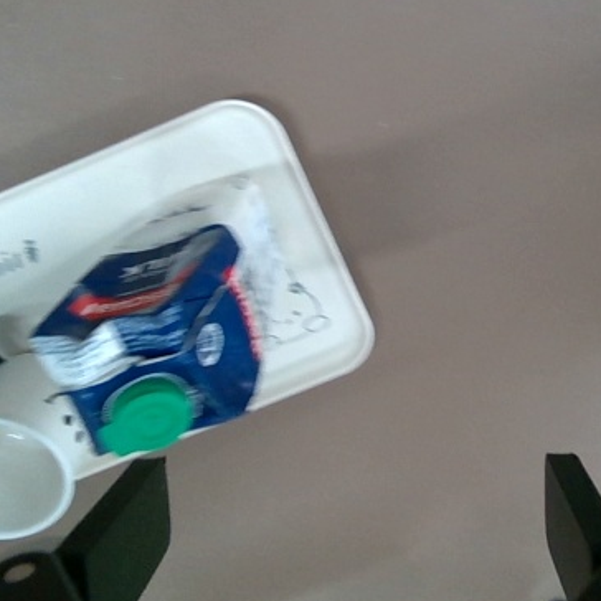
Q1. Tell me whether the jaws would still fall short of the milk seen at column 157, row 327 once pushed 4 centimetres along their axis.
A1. yep

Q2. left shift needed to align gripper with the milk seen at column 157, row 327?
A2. yep

